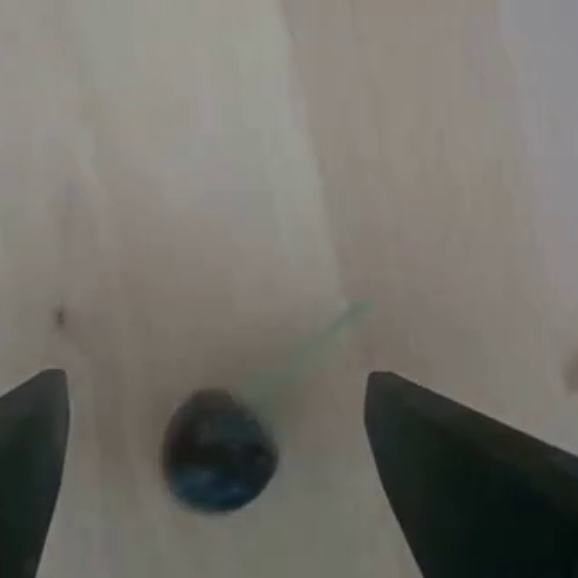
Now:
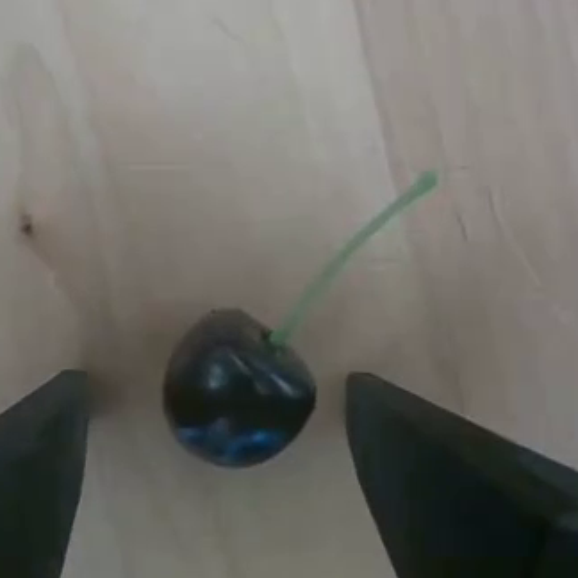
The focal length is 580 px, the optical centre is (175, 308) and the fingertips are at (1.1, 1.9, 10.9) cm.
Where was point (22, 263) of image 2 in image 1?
[54, 346]
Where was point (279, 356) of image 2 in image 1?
[252, 428]
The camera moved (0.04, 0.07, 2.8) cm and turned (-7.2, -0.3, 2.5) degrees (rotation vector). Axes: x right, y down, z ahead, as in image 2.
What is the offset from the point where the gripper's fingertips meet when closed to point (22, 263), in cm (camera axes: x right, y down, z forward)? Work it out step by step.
Same point in image 1: (54, 346)
Lens distortion: small
Corrected for the turn = (54, 346) rotated by (7.2, 0.3, -2.5) degrees = (57, 278)
Shift in x = 57 − 22 = 35 px
Pixels from centre = 57 − 175 = -118 px
Depth = (focal length × move right − pixels from centre × move ahead) ÷ shift = (580 × 0.04 − (-118) × 2.8) ÷ 35 = (23.2 − (-330.4)) ÷ 35 = 353.6 ÷ 35 = 10.1 cm
Right of the camera = (x − centre x) × depth ÷ focal length = (22 − 175) × 10.1 ÷ 580 = -2.7 cm
Down from the camera = (y − centre y) × depth ÷ focal length = (263 − 308) × 10.1 ÷ 580 = -0.8 cm
Offset = (right, down, depth) − fingertips = (-2.7, -0.8, 10.1) − (1.1, 1.9, 10.9) = (-3.8, -2.7, -0.8) cm
Would the fingertips close on that exact spot? no
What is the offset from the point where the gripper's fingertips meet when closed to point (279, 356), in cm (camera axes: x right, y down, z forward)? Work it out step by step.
Same point in image 1: (252, 428)
Lens distortion: small
Corrected for the turn = (252, 428) rotated by (7.2, 0.3, -2.5) degrees = (257, 350)
Shift in x = 257 − 279 = -22 px
Pixels from centre = 257 − 175 = 82 px
Depth = (focal length × move right − pixels from centre × move ahead) ÷ shift = (580 × 0.04 − 82 × 2.8) ÷ (-22) = (23.2 − 229.6) ÷ (-22) = -206.4 ÷ (-22) = 9.4 cm
Right of the camera = (x − centre x) × depth ÷ focal length = (279 − 175) × 9.4 ÷ 580 = 1.7 cm
Down from the camera = (y − centre y) × depth ÷ focal length = (356 − 308) × 9.4 ÷ 580 = 0.8 cm
Offset = (right, down, depth) − fingertips = (1.7, 0.8, 9.4) − (1.1, 1.9, 10.9) = (0.6, -1.1, -1.5) cm
Would the fingertips close on that exact spot? maybe
